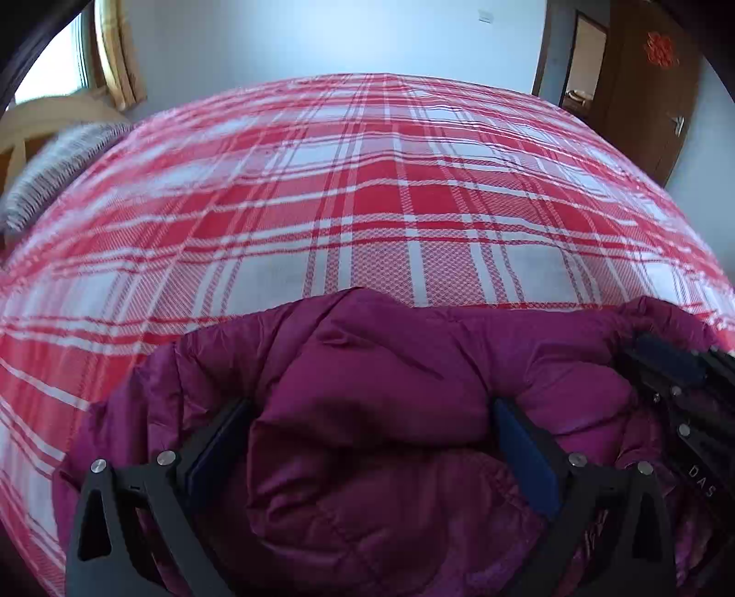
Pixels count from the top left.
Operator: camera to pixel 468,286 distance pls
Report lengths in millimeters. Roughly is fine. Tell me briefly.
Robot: Roughly 138 mm.
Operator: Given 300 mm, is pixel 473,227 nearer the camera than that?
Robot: yes
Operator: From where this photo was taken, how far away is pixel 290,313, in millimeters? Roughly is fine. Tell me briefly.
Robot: Close to 113 mm.
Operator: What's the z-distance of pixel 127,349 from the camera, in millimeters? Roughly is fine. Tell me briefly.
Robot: Its depth is about 115 mm.
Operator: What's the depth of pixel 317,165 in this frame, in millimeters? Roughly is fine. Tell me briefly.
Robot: It's roughly 215 mm from the lens.
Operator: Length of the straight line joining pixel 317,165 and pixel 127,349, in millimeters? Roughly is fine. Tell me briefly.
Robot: That's roughly 200 mm.
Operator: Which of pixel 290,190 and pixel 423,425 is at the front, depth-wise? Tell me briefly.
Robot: Pixel 423,425 is nearer.
